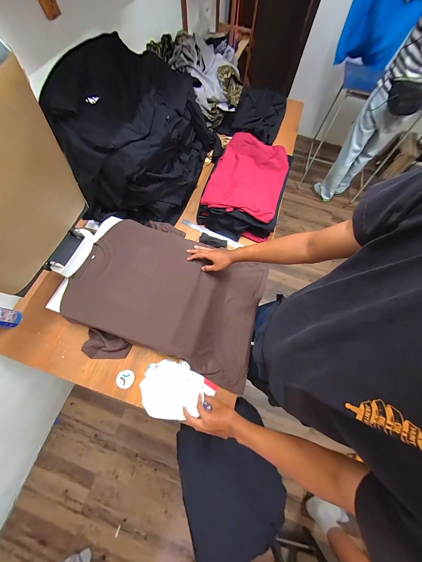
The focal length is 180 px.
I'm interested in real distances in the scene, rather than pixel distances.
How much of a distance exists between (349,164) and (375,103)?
44.7 centimetres

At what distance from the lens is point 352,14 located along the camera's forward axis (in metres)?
1.502

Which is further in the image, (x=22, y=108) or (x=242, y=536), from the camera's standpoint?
(x=242, y=536)

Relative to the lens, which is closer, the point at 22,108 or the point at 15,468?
the point at 22,108

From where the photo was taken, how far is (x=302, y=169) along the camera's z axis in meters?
2.201

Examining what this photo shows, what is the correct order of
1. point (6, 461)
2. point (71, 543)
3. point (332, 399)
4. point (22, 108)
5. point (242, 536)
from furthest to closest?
point (6, 461) > point (71, 543) > point (242, 536) > point (22, 108) > point (332, 399)

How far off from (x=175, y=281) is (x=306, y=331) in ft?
1.465

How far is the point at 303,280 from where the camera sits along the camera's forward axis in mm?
1607

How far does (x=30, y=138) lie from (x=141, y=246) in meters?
0.373

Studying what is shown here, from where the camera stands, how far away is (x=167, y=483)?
114.3cm

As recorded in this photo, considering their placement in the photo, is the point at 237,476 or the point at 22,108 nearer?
the point at 22,108

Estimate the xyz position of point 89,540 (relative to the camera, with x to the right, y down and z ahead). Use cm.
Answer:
(-69.1, 146.9, 103.6)

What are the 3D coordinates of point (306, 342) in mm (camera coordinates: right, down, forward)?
(177, 115, 340)

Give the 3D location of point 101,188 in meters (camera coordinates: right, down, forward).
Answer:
(-0.419, -0.354, 0.698)

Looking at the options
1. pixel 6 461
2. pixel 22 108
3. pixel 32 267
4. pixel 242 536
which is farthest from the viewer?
pixel 6 461

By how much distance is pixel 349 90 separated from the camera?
5.127 feet

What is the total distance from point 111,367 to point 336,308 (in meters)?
0.703

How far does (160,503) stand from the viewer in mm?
1107

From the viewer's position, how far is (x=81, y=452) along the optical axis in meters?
1.177

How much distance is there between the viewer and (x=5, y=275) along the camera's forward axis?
551mm

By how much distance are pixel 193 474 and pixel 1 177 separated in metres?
1.149

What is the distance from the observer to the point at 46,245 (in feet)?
2.056

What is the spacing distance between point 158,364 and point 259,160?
1.046 m
